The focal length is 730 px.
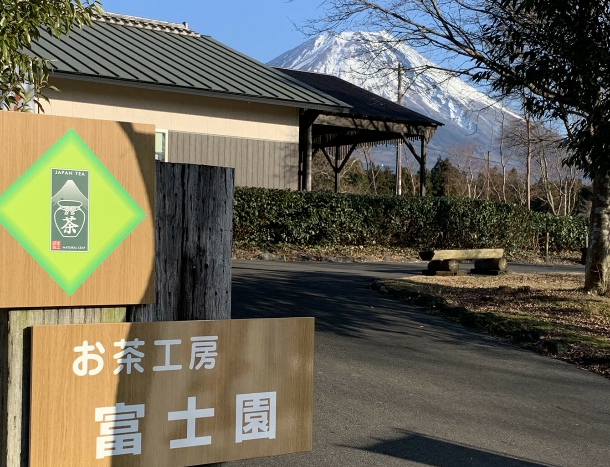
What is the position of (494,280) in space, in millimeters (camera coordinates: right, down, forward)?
(4350, 1081, 16714)

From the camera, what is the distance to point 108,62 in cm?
1994

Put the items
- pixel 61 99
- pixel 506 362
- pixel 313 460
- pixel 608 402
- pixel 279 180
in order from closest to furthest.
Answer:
pixel 313 460
pixel 608 402
pixel 506 362
pixel 61 99
pixel 279 180

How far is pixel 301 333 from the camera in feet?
8.37

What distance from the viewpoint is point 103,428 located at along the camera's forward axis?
223cm

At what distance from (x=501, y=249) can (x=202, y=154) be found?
883 centimetres

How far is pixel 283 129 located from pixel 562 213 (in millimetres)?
33492

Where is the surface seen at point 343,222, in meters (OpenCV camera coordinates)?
(1.19, -0.33, 22.60)

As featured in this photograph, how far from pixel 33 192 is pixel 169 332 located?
1.98 ft

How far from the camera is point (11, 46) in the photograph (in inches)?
203

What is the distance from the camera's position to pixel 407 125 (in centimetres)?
2535

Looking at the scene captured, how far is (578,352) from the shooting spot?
9392 mm

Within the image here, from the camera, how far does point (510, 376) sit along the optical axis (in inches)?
327

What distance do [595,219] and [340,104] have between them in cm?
1072

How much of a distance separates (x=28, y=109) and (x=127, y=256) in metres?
4.71

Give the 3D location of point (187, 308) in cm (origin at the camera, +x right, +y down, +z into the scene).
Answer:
(-39, 25, 243)

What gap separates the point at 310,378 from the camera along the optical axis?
2.57 metres

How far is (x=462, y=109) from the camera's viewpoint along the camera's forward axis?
16755 mm

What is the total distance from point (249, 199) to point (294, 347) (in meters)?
18.4

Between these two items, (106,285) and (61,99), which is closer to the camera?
(106,285)

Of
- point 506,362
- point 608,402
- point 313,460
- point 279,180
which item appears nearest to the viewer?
point 313,460

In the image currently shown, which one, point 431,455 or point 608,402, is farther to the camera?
point 608,402

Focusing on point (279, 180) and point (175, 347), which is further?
point (279, 180)
